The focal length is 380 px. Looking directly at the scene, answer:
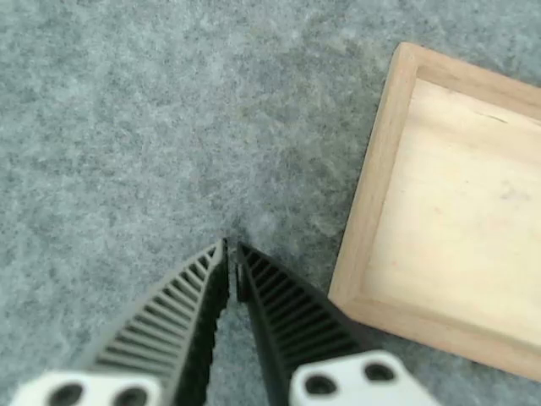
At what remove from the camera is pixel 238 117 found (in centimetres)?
17.1

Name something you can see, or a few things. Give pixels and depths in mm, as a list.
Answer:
- square wooden tray [369,191]: 161 mm

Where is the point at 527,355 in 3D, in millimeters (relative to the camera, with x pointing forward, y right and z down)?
(156, 105, 62)

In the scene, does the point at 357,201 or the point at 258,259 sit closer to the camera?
the point at 258,259

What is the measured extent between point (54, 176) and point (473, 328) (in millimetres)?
188

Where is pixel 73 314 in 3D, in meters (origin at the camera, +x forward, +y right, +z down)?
(0.156, -0.080, 0.045)

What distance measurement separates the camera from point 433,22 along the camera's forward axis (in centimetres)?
18.3

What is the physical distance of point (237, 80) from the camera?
174 millimetres

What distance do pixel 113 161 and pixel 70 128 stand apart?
24mm

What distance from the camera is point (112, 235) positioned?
0.161m

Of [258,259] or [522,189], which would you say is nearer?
[258,259]

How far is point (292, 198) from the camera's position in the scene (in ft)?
0.547

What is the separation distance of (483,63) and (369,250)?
0.108 meters

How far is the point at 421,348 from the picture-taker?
0.527 ft

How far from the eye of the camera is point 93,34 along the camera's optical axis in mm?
175

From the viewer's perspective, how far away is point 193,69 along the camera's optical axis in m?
0.174

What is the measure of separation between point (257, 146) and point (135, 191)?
0.056 meters
